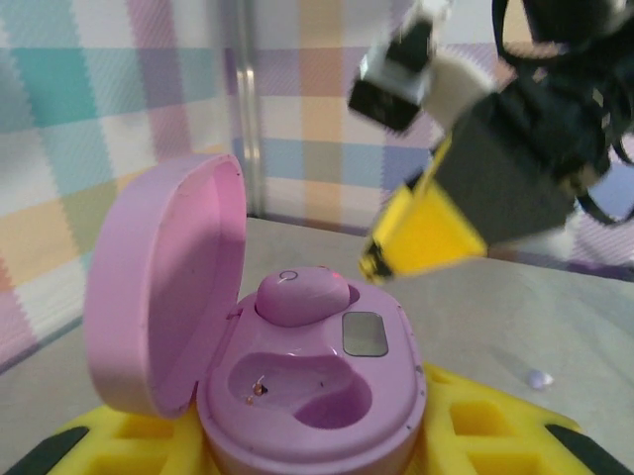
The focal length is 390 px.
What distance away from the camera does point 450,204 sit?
15.0cm

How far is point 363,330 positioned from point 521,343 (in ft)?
1.567

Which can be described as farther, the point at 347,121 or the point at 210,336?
the point at 347,121

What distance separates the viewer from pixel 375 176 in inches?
31.03

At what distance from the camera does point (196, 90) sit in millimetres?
706

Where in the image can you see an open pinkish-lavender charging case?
[327, 397]

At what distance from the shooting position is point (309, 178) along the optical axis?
85.4cm

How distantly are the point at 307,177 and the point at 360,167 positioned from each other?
0.124 metres

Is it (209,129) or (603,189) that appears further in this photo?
(209,129)

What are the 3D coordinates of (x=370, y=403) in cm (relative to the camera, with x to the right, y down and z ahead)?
(0.9, 2.5, 6.0)

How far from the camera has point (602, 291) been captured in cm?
57.2

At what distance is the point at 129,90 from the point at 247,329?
611 millimetres

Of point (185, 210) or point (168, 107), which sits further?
point (168, 107)

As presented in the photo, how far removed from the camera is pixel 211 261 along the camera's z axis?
0.299 feet

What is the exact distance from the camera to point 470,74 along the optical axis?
0.194 m

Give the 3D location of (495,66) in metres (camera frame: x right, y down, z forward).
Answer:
(0.300, -0.280, 0.627)

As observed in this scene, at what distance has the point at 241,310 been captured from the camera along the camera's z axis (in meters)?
0.086

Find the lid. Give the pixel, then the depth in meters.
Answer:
[163, 298], 0.070 meters

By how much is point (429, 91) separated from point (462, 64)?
2.0 centimetres
